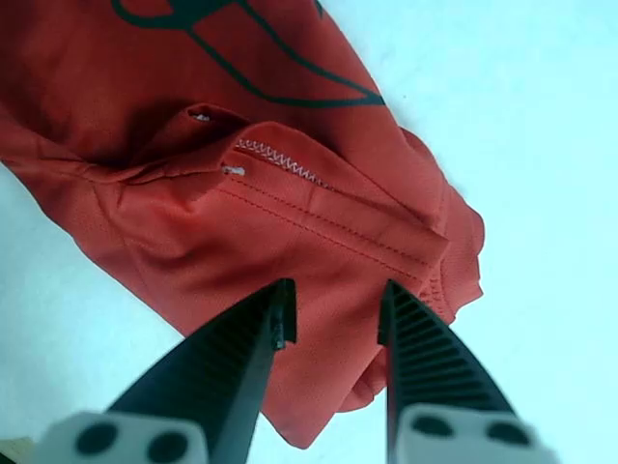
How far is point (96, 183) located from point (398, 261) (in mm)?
117

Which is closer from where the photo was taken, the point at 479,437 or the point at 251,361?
the point at 479,437

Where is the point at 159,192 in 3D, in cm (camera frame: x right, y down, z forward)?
(-5.2, -1.2, 15.9)

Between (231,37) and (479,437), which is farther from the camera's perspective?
(231,37)

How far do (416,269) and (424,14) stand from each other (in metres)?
0.101

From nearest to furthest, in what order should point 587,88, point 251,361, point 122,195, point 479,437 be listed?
point 479,437, point 251,361, point 122,195, point 587,88

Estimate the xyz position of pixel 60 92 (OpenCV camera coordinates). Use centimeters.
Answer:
(-8.7, -4.8, 15.7)

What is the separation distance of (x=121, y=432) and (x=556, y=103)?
207 mm

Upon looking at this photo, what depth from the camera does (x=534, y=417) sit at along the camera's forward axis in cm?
23.7

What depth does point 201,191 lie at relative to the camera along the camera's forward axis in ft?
0.526

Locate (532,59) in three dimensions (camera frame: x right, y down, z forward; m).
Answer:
(0.098, -0.071, 0.188)

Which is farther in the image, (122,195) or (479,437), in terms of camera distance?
(122,195)

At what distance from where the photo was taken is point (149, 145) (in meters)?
0.162

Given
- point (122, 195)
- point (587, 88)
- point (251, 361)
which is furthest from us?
point (587, 88)

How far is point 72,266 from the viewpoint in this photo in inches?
6.87

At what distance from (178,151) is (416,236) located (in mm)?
97

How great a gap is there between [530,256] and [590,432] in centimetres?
12.3

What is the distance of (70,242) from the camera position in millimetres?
172

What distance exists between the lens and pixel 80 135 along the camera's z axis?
0.161 meters

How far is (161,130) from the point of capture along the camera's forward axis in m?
0.161

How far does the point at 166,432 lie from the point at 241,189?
105mm

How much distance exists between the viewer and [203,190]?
161 mm

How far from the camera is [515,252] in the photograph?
21.0cm
